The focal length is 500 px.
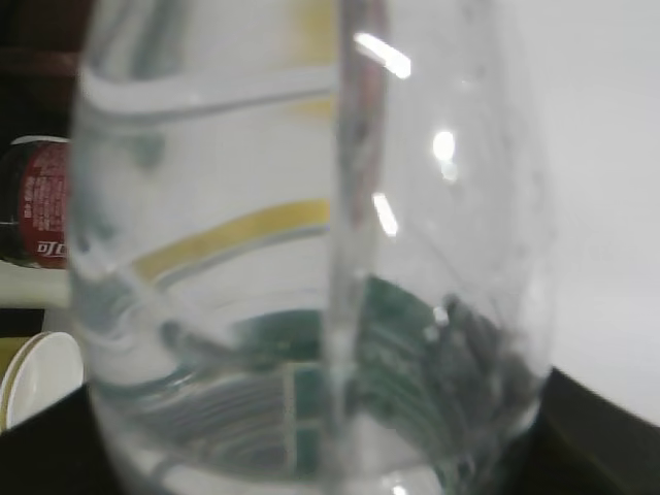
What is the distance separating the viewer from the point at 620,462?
5.8 cm

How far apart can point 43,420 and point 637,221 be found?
0.404 m

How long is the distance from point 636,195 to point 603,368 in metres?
0.129

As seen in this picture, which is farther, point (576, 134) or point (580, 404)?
point (576, 134)

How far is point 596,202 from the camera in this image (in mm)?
379

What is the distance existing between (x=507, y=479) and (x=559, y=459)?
18mm

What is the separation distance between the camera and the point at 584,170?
0.381m

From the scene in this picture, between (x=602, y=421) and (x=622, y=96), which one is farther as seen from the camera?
(x=622, y=96)

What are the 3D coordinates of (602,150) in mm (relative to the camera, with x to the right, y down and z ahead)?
(201, -59, 380)

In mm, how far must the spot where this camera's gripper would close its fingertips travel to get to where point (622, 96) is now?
359

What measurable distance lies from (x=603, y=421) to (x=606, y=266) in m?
0.349

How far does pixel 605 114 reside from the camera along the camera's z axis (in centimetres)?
38.0

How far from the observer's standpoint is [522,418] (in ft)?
0.243

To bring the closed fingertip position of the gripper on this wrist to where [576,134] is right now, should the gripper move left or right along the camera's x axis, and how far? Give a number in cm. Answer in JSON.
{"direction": "right", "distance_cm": 18.5}

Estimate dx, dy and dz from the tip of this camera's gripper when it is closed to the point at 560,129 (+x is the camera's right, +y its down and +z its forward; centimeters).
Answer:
(17.3, -10.0, 26.3)

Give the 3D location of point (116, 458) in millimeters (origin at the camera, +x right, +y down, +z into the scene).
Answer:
(-27, 28, 63)

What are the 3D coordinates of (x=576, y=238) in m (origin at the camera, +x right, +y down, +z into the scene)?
(0.182, 0.007, 0.380)

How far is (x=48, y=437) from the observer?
0.216 feet

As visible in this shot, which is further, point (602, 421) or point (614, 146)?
point (614, 146)

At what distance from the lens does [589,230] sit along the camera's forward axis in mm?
379

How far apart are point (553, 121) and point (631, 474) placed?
0.372 meters

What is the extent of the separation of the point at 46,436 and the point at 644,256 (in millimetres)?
405

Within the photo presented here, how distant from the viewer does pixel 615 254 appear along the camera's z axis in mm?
376

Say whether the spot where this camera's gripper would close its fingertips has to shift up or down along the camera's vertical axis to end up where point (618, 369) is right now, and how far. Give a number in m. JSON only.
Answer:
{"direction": "down", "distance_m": 0.077}

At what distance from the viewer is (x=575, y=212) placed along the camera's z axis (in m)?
0.380
